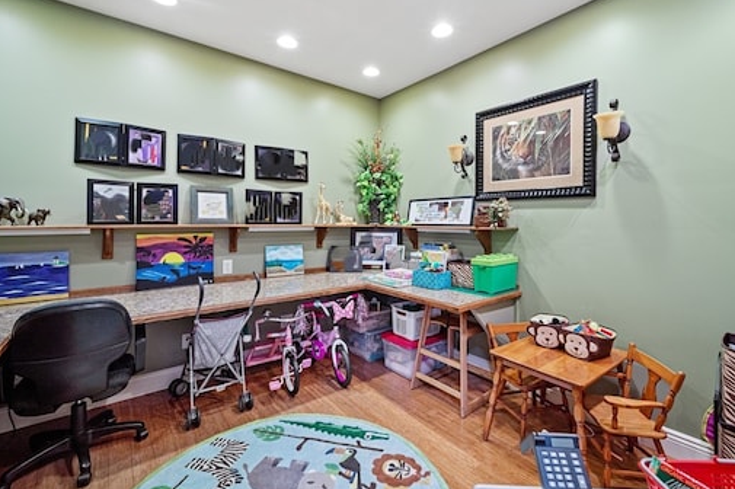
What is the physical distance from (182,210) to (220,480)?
6.41ft

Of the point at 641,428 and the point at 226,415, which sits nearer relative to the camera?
the point at 641,428

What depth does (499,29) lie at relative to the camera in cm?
247

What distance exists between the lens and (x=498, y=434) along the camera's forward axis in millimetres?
2200

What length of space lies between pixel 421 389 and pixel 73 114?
3.25m

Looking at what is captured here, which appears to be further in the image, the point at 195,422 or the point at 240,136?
the point at 240,136

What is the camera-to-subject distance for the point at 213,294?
2572mm

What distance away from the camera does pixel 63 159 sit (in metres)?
2.37

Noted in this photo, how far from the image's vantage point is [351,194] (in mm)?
3806

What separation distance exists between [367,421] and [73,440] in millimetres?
1657

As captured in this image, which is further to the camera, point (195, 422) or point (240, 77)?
point (240, 77)

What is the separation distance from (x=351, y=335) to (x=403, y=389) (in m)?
0.92

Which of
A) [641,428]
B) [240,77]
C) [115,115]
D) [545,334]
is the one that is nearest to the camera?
[641,428]

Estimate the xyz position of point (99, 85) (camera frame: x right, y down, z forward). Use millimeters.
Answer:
(-1923, -1162, 2439)

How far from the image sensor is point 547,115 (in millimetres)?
2398

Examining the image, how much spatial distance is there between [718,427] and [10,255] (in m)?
3.89

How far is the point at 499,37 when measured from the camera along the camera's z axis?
8.45 ft

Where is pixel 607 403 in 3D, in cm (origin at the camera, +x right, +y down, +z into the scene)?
(130, 85, 181)

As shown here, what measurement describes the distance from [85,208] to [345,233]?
86.4 inches

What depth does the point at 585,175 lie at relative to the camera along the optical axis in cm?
223

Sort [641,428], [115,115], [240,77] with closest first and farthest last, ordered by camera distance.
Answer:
[641,428] → [115,115] → [240,77]

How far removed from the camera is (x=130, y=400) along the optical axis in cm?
268

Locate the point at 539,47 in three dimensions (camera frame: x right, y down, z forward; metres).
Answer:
(1.33, -1.53, 2.43)
